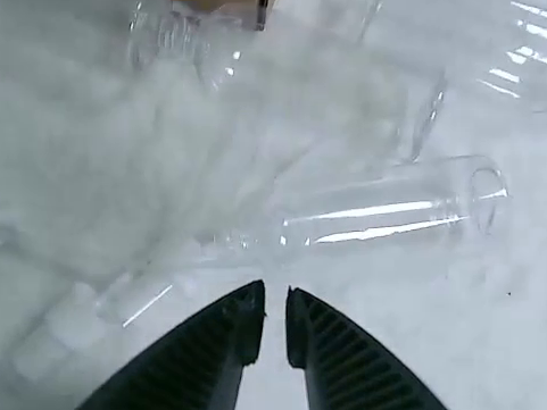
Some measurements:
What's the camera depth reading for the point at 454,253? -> approximately 227mm
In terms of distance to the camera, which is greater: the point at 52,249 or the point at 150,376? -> the point at 52,249
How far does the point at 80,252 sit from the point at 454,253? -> approximately 162mm
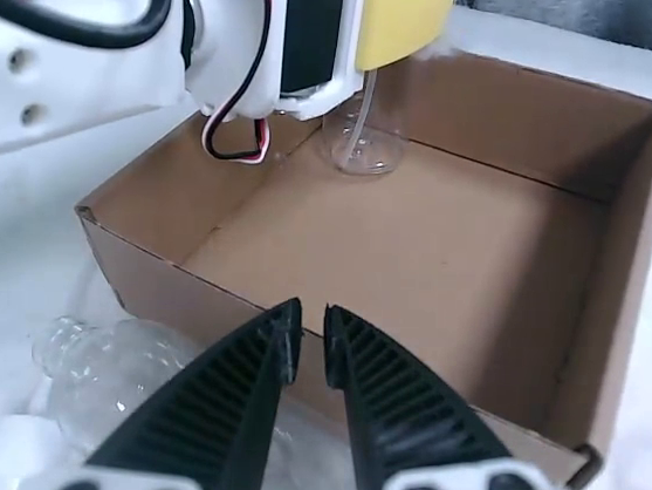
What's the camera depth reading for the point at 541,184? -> approximately 274mm
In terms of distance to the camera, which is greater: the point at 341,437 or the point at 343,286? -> the point at 343,286
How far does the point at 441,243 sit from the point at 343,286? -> approximately 53mm
